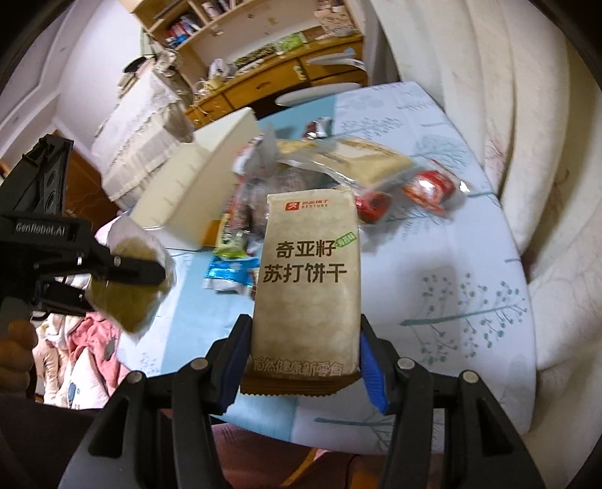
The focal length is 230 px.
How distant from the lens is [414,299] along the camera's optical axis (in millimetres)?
194

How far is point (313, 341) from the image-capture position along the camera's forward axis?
3.60 inches

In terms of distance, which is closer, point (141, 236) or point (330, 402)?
point (141, 236)

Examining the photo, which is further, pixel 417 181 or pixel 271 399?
pixel 417 181

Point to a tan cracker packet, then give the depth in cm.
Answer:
[306, 282], 10.3 cm

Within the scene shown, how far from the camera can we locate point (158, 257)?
0.133m

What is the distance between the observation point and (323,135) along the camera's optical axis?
365mm

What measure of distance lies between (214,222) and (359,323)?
315 mm

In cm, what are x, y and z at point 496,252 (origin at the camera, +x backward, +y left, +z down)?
(-17.2, -19.8, -0.6)

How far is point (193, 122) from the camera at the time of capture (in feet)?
3.992

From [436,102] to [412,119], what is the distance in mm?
111

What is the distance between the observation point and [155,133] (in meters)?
1.206

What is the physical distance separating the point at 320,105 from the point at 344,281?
528mm

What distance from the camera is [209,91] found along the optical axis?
1.090 metres

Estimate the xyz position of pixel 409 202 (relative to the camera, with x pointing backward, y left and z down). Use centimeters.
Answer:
(-24.4, -12.7, -6.6)

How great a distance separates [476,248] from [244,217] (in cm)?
27.2

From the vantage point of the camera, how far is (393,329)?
7.44 inches

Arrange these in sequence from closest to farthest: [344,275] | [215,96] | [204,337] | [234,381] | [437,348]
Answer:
[234,381]
[344,275]
[437,348]
[204,337]
[215,96]
